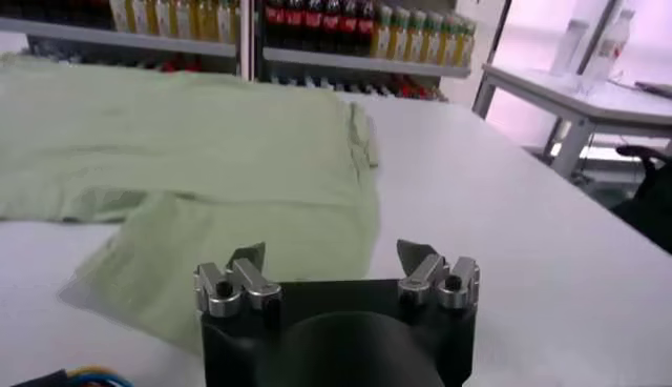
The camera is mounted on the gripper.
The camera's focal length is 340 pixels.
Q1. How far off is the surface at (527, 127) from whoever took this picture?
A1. 2.43 metres

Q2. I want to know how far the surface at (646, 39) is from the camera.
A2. 2.09 metres

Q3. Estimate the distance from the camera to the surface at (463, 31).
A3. 1.40 metres

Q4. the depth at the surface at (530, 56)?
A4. 2.11 metres

